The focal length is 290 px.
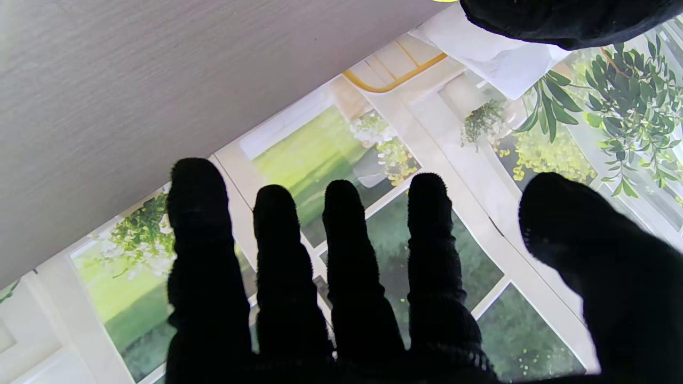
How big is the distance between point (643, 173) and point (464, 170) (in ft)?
1.516

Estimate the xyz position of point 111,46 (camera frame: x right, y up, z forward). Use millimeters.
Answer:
(-159, 96, 193)

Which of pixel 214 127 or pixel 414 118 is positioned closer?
pixel 214 127

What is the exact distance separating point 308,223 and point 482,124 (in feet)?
1.140

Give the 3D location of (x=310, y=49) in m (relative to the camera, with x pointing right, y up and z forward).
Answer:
(-0.047, 0.175, 0.364)

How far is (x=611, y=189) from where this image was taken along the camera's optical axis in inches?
23.04

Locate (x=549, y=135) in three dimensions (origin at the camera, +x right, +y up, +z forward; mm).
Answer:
(391, 105, 564)

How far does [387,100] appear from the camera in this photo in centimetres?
49.4

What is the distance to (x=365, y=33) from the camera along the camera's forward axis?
0.427m

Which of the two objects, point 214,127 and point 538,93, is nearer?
point 214,127

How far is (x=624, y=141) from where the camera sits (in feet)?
2.065

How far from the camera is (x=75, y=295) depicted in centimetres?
41.1

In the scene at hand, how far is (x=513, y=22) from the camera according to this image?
17.4 cm

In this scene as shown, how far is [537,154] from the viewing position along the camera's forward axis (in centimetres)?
54.4

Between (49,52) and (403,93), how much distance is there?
0.436m

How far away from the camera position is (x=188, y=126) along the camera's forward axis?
0.337m

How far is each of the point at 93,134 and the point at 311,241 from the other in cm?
28.0

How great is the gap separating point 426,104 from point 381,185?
16.7cm

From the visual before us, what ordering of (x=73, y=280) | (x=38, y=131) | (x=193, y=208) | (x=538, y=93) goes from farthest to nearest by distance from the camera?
(x=538, y=93) > (x=73, y=280) > (x=38, y=131) > (x=193, y=208)

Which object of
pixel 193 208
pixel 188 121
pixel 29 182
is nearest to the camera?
pixel 193 208

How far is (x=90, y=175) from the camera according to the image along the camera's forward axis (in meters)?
0.299

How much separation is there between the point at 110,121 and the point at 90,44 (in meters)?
0.088
